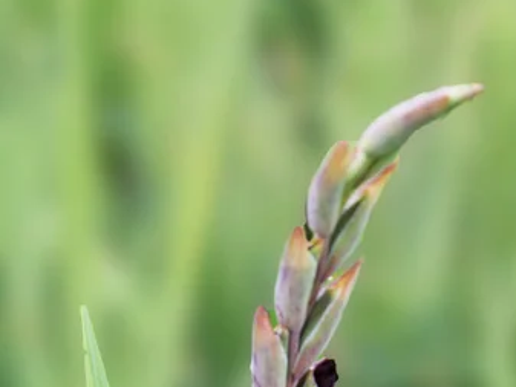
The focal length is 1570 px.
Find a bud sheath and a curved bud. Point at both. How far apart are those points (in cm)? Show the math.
Bud sheath: at (268, 367), depth ≈ 63.4 cm
Curved bud: at (412, 118), depth ≈ 60.1 cm
Difference across the image ≈ 11.0 cm
Depth difference = 63.4 - 60.1 = 3.3 cm
Total distance = sqrt(difference across the image^2 + depth difference^2) = sqrt(11.0^2 + 3.3^2) = 11.5 cm
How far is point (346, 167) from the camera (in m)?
0.618
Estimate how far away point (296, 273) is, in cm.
62.4
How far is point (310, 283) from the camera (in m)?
0.626
